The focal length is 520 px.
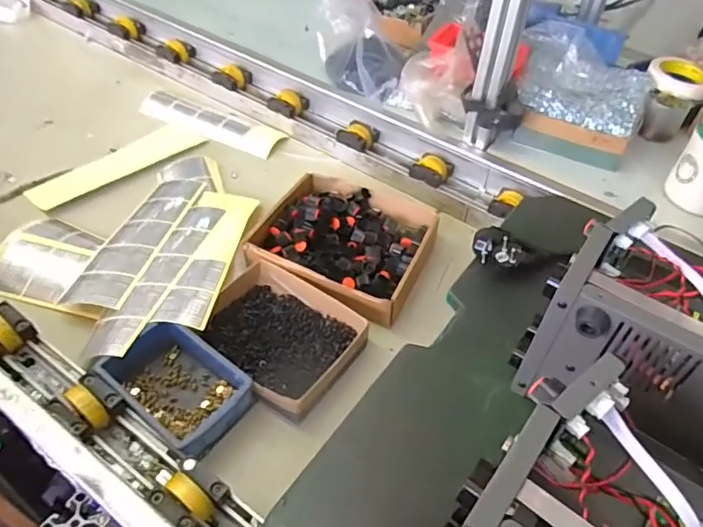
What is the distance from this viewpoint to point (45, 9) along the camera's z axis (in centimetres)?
125.0

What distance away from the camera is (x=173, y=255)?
699 millimetres

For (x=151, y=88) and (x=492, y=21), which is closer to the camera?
(x=492, y=21)

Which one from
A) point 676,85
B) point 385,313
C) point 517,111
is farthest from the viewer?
point 676,85

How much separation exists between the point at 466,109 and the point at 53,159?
0.693 meters

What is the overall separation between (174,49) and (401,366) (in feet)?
2.777

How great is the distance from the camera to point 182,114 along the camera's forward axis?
0.965m

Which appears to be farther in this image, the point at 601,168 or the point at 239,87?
the point at 239,87

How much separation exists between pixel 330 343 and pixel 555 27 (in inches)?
25.21

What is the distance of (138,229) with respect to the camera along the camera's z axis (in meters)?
0.749

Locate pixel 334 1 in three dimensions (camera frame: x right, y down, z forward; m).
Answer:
(-0.023, -0.372, 0.748)

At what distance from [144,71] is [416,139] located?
585 mm

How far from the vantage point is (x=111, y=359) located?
1.845 ft

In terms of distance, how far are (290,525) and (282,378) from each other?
179mm

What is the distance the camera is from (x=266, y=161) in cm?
89.5

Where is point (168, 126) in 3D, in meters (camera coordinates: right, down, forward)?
(-0.318, -0.240, 0.940)

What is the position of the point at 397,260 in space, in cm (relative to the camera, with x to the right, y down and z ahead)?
(6.1, -0.4, 68.8)

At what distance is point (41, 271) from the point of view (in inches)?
27.25

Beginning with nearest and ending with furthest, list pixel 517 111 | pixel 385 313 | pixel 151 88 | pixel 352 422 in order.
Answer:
1. pixel 352 422
2. pixel 385 313
3. pixel 517 111
4. pixel 151 88

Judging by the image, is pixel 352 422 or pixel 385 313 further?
pixel 385 313

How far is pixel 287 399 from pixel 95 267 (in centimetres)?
32.7

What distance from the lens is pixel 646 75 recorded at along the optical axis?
2.822 feet

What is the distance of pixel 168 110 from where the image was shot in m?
0.974
